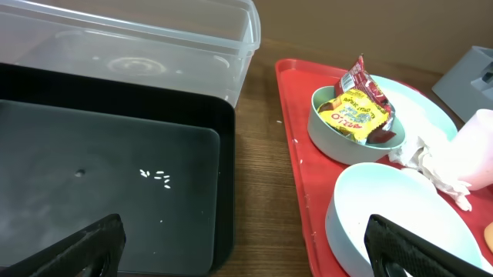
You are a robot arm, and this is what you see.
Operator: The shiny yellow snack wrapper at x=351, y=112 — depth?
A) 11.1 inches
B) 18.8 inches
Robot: A)
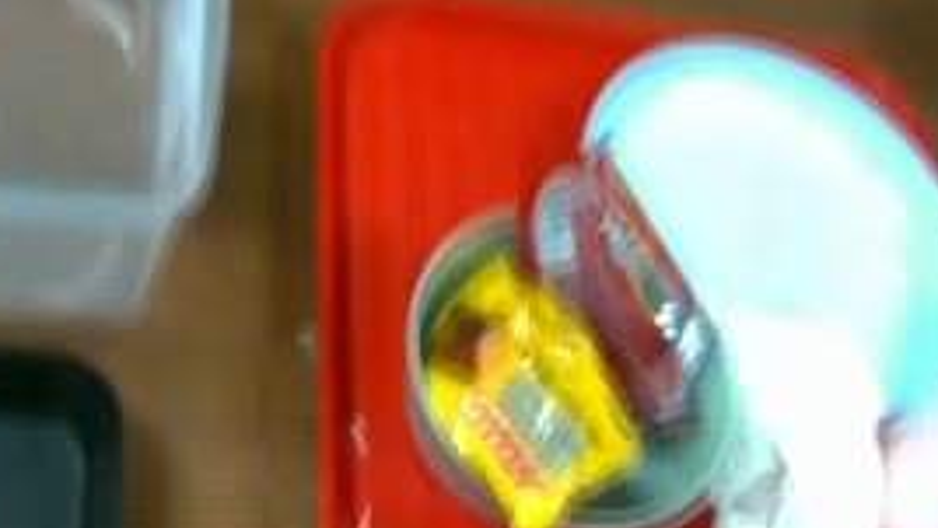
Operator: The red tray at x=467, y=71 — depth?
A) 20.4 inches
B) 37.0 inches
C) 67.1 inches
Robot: A)
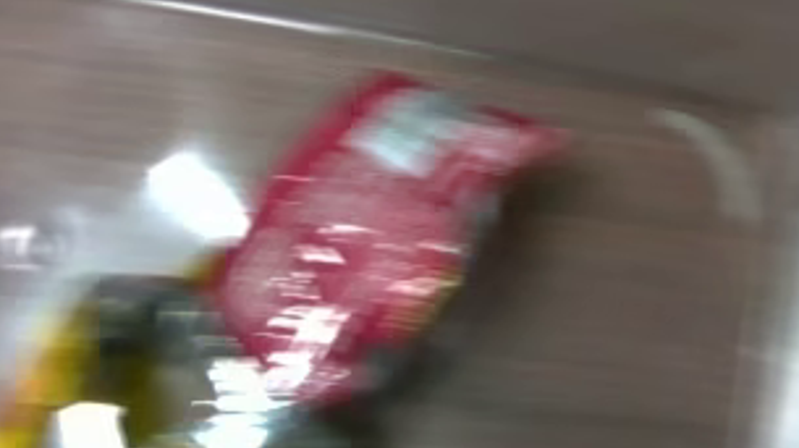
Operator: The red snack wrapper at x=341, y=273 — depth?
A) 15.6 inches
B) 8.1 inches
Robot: B)
